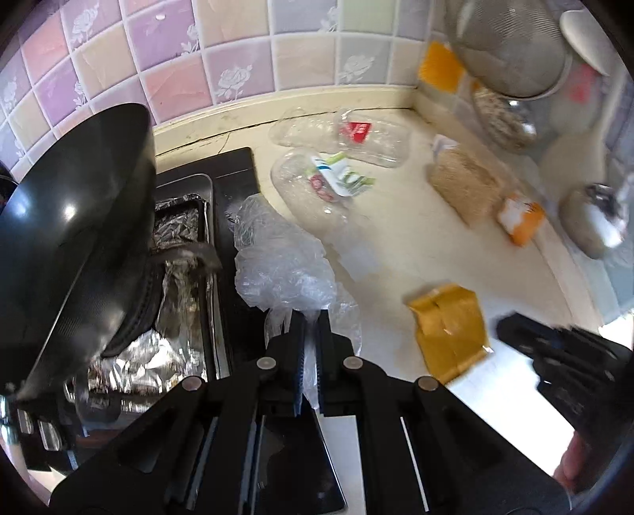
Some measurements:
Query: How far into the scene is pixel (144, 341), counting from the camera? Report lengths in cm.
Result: Approximately 15.0 cm.
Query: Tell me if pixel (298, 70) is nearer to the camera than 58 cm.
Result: Yep.
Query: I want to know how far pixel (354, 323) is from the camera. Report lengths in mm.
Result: Approximately 145 mm.
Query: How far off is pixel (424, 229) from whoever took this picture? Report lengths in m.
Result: Approximately 0.236 m.
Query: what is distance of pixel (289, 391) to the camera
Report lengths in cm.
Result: Approximately 6.8 cm.
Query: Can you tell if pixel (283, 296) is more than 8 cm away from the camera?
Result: Yep.
